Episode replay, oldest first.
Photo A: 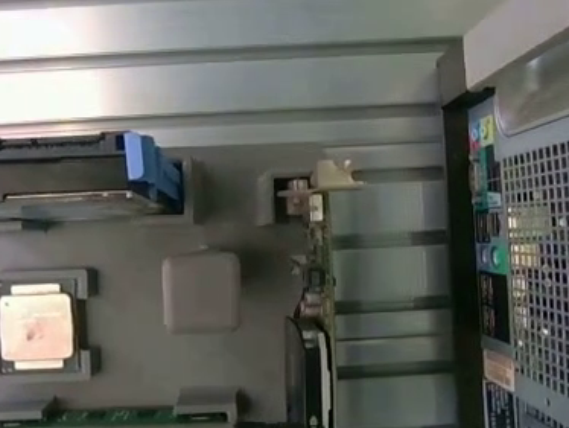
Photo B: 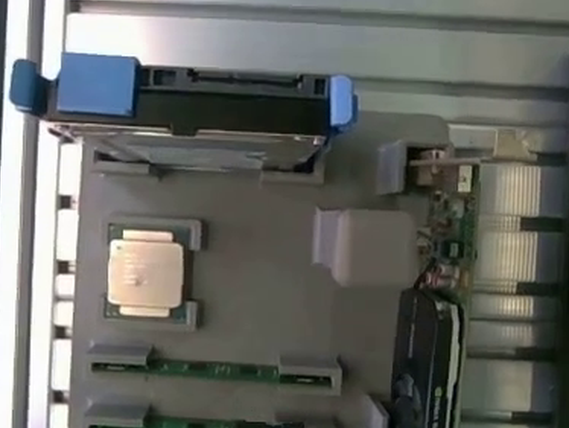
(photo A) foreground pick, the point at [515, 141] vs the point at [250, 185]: point at [515, 141]
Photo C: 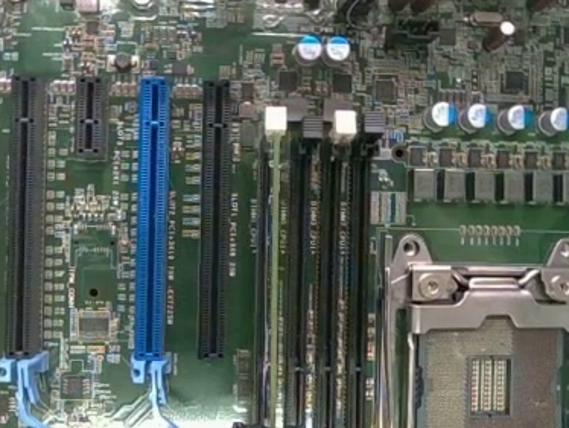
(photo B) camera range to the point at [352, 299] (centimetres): 36.0
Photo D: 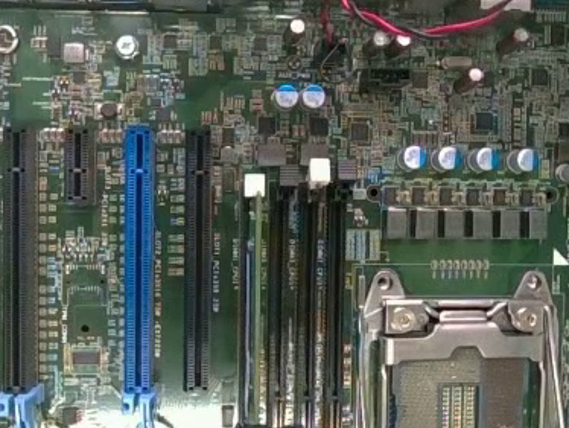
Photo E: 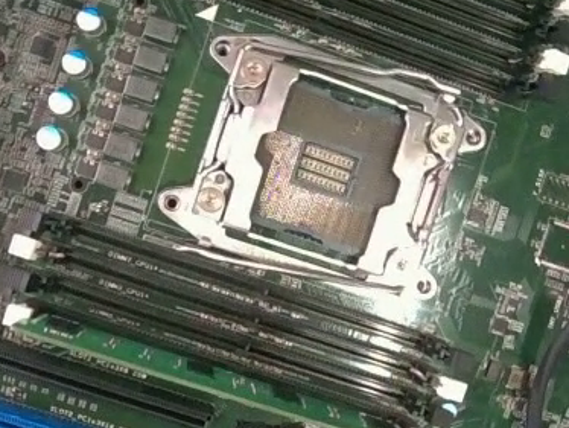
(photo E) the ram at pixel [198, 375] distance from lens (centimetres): 18.5
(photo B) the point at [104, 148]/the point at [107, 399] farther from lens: point at [107, 399]
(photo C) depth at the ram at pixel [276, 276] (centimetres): 20.0
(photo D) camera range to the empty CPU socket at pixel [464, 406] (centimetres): 22.2
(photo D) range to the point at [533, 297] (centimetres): 22.6
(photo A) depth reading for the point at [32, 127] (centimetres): 36.0
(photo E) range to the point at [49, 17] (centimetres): 20.0
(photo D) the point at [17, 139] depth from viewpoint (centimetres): 19.6
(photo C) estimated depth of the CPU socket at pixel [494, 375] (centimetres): 21.0
